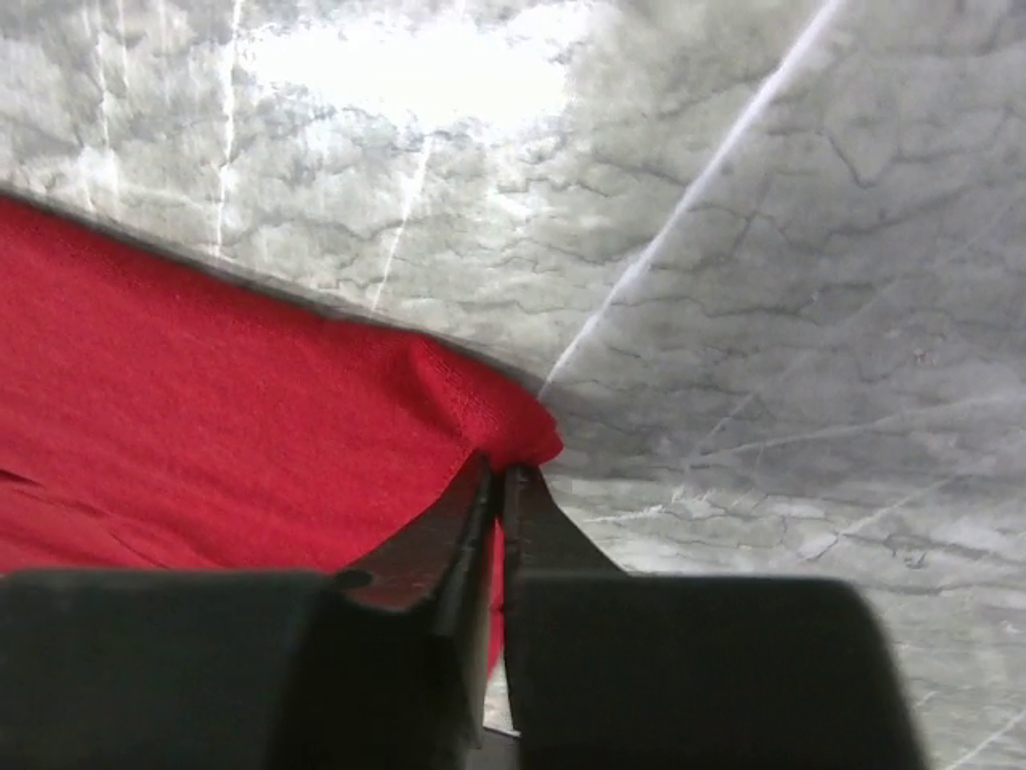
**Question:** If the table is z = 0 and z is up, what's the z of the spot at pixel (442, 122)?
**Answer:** 0.0 cm

